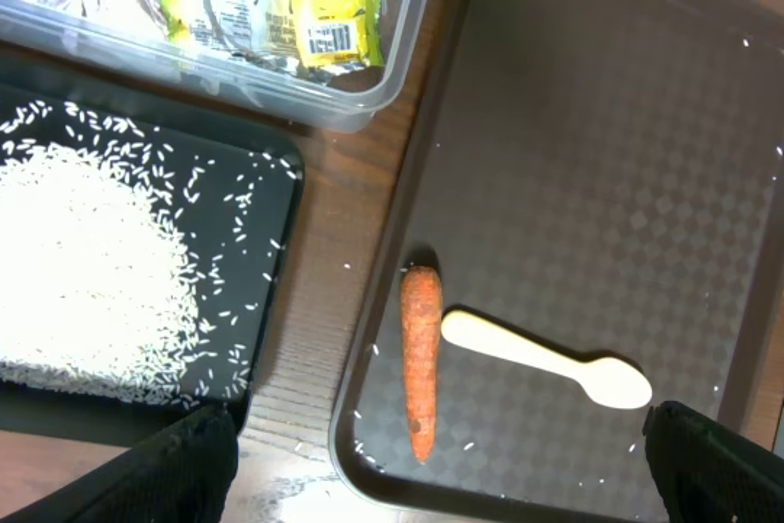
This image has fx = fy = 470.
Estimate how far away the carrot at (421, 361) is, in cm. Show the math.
Actual span ≈ 12.9 cm
Endpoints: (421, 268), (421, 462)
Span in pixels = 462 - 268 = 194 px
Depth = focal length × actual span / span in pixels = 470 × 12.9 / 194 = 31.3 cm
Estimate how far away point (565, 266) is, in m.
0.34
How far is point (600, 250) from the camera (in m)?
0.34
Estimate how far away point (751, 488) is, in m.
0.06
